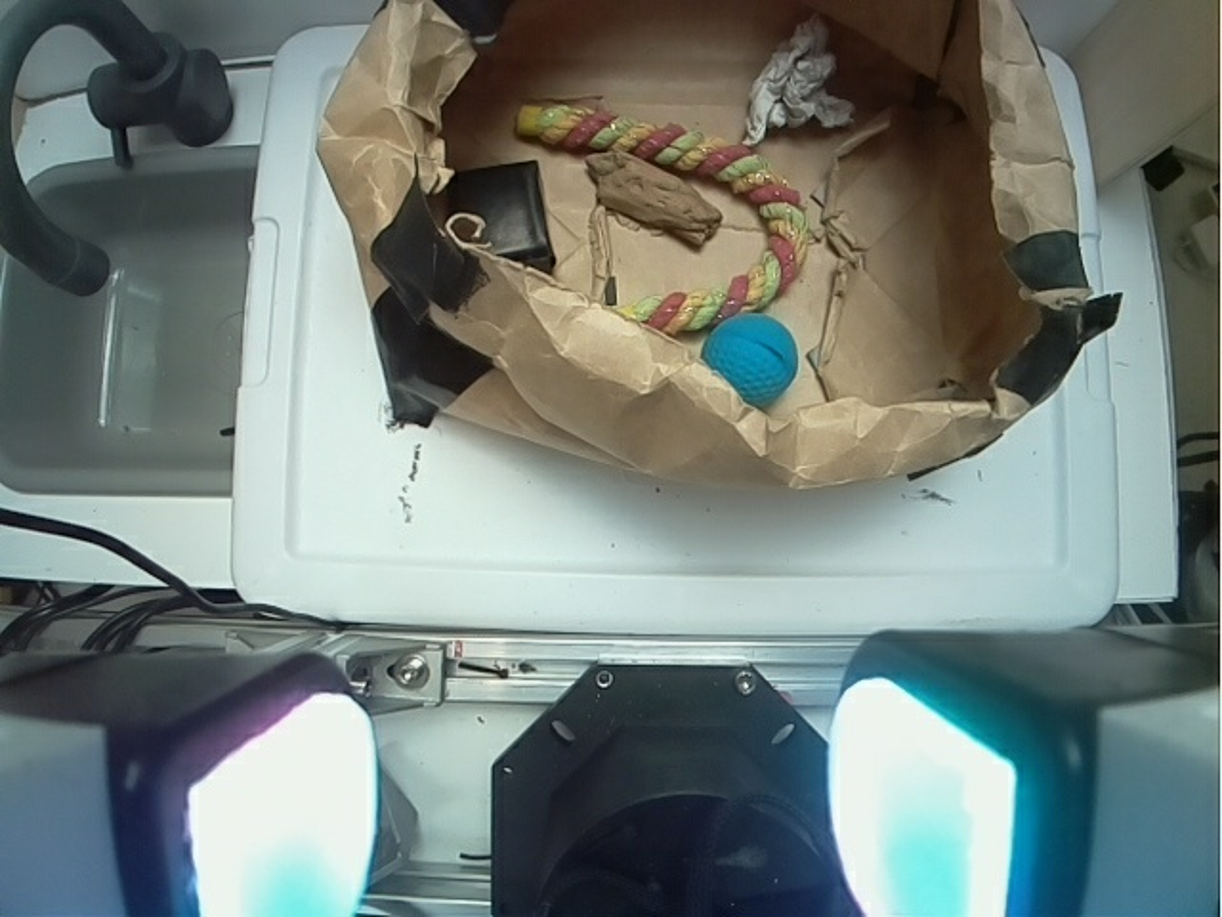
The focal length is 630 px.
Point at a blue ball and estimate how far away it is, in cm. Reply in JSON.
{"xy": [751, 358], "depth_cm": 26.0}
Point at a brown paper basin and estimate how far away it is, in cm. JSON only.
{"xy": [571, 363], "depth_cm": 17.4}
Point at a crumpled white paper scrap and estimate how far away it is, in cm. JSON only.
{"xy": [795, 81], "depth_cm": 26.7}
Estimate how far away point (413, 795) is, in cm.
27.6
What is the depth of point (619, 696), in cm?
25.5
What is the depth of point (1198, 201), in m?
0.281
